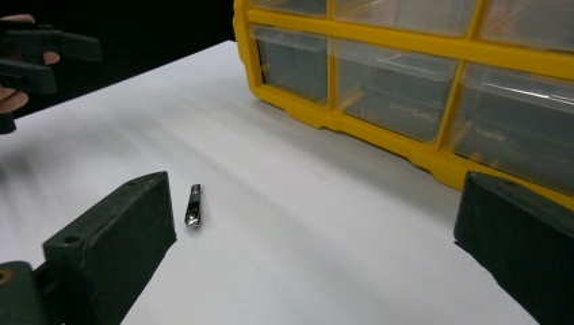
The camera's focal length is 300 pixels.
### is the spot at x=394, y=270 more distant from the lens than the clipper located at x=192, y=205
No

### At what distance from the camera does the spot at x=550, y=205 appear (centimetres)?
6.9 centimetres

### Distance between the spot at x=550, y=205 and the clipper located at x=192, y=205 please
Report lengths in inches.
9.6 inches

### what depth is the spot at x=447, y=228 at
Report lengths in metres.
0.224 metres

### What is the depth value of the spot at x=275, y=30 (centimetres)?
32.5 centimetres

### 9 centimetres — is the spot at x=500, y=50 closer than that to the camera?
No

